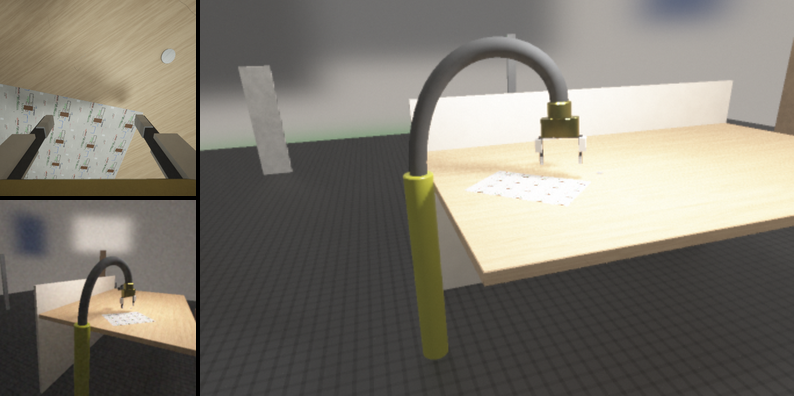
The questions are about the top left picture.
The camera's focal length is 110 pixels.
Which is further into the scene, the coin at (168, 56) or the spot at pixel (51, 165)? Answer: The spot at pixel (51, 165).
Distance of the spot at pixel (84, 21) from the lens? Answer: About 0.130 meters.
farther from camera: the spot at pixel (128, 97) or the spot at pixel (90, 63)? Answer: The spot at pixel (128, 97).
What's the distance from my viewpoint to the spot at pixel (106, 14)? Answer: About 0.129 meters.
Can you estimate how far the spot at pixel (118, 41) is from the coin at (168, 56)? Answer: About 0.077 meters.
